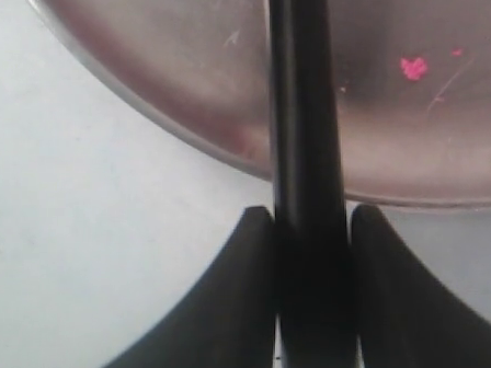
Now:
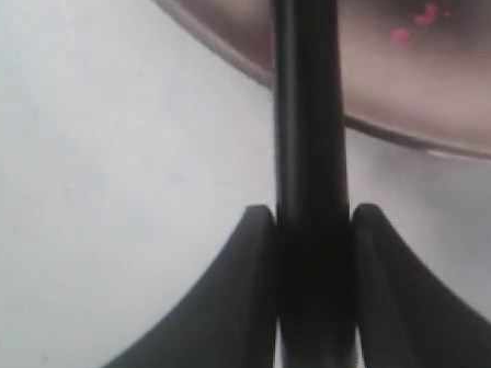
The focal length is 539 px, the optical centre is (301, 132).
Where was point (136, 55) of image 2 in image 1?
[76, 128]
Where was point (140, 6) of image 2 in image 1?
[82, 84]
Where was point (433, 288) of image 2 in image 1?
on the gripper
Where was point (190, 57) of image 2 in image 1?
[126, 128]
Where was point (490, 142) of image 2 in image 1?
[384, 190]
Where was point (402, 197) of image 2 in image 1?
hidden
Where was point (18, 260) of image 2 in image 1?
out of view
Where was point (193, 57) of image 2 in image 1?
[129, 128]
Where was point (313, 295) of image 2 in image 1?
moved
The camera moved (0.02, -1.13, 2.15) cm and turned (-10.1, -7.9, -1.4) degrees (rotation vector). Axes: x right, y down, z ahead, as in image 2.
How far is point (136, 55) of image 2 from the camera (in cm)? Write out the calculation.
In image 1: (76, 128)
Lens distortion: small
With the camera's turn undone = (76, 128) rotated by (10.1, 7.9, 1.4) degrees = (157, 30)
Disparity in y = 30 - 55 = -25 px
Pixels from centre = 30 - 132 = -102 px
Depth = (focal length · move down - pixels from centre · move ahead) / disparity = (539 · (-1.13) - (-102) · 2.15) / (-25) = (-609.07 - (-219.3)) / (-25) = -389.77 / (-25) = 15.6 cm
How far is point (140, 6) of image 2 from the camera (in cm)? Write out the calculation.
In image 1: (82, 84)
Lens distortion: small
With the camera's turn undone = (82, 84) rotated by (10.1, 7.9, 1.4) degrees = (162, -14)
Disparity in x = 162 - 140 = 22 px
Pixels from centre = 162 - 301 = -139 px
Depth = (focal length · move right - pixels from centre · move ahead) / disparity = (539 · 0.02 - (-139) · 2.15) / 22 = (10.78 - (-298.85)) / 22 = 309.63 / 22 = 14.1 cm
